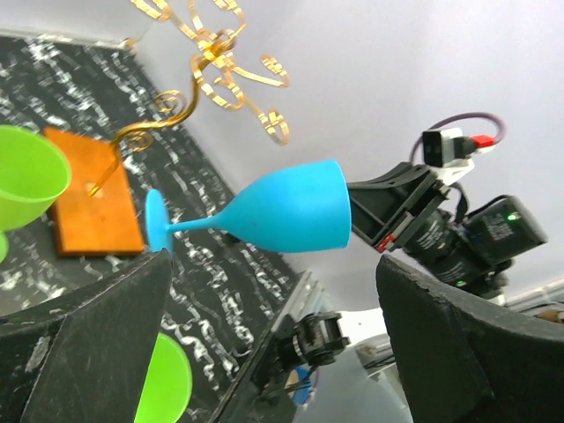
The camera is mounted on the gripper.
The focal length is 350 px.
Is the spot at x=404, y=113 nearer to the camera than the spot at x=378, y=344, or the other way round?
the spot at x=404, y=113
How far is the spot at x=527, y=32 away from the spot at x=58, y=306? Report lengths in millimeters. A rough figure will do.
781 millimetres
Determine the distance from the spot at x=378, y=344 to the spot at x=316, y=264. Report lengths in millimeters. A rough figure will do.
276 millimetres
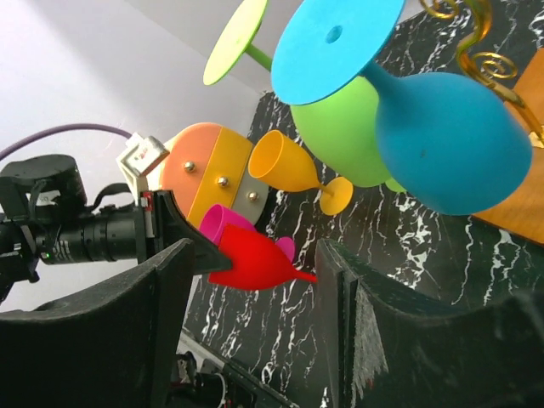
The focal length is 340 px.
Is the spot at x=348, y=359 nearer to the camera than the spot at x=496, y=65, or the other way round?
the spot at x=348, y=359
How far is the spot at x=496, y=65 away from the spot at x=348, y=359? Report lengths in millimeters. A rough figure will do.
486 millimetres
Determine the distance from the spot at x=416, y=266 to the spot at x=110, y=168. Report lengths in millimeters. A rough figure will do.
716 millimetres
